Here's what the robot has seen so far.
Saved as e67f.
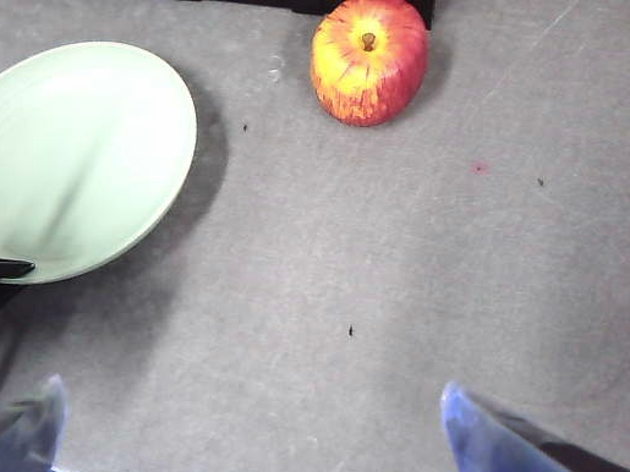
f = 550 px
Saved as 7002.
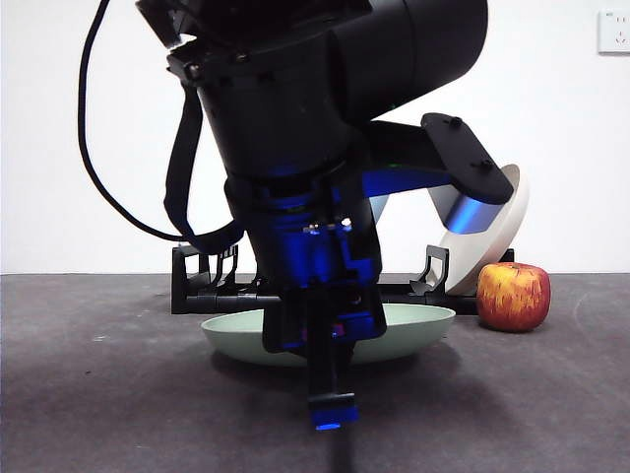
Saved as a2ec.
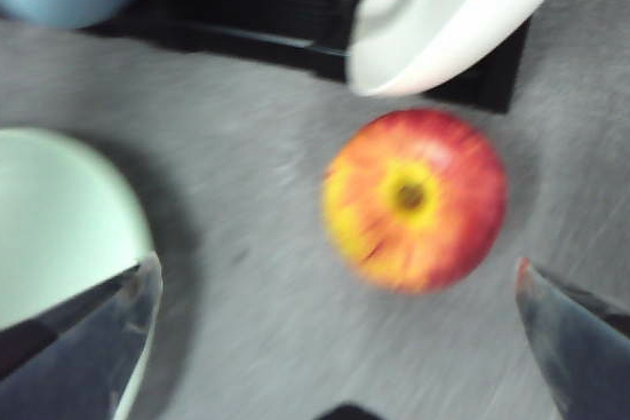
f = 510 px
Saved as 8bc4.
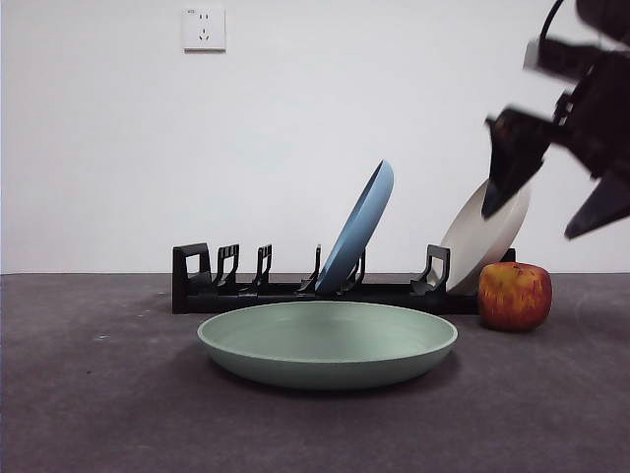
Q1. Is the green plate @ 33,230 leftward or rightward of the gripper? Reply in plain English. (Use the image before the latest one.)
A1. Horizontally, the green plate @ 33,230 is offset from the gripper to the left.

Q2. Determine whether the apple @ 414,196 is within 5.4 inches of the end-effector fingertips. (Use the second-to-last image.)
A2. yes

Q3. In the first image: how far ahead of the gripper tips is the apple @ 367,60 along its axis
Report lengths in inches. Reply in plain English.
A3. The gripper's remaining advance to be level with the apple @ 367,60 is 9.0 inches.

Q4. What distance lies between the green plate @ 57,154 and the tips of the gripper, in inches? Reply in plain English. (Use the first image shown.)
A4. The Euclidean distance from the gripper fingertips to the green plate @ 57,154 is 13.5 inches.

